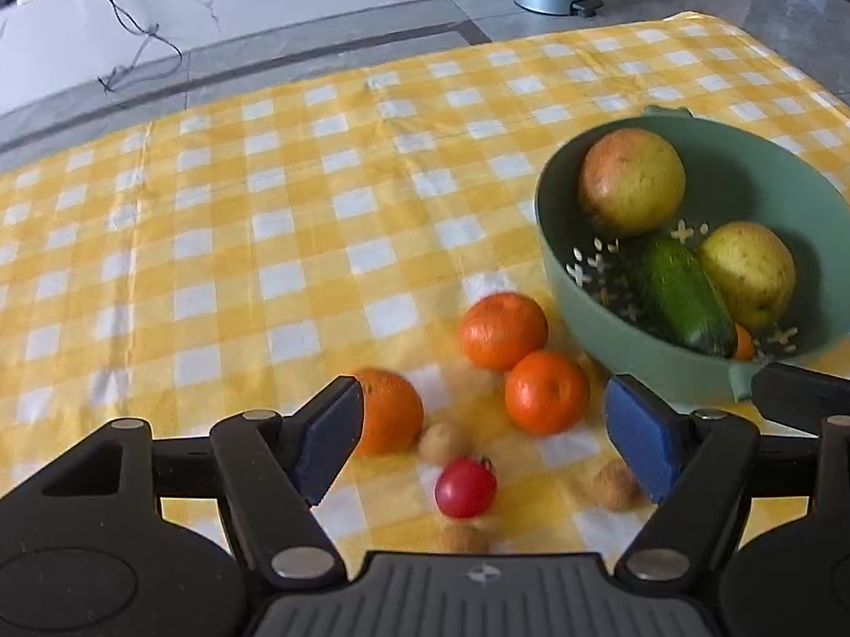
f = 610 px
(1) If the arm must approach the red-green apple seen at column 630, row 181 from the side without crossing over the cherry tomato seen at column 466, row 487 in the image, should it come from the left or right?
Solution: right
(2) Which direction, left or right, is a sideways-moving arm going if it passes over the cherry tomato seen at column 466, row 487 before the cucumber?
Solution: right
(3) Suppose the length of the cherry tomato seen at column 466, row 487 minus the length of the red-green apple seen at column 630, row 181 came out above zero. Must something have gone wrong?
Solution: yes
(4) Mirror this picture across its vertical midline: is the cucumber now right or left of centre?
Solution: left
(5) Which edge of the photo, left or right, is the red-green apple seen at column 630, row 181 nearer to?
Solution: right
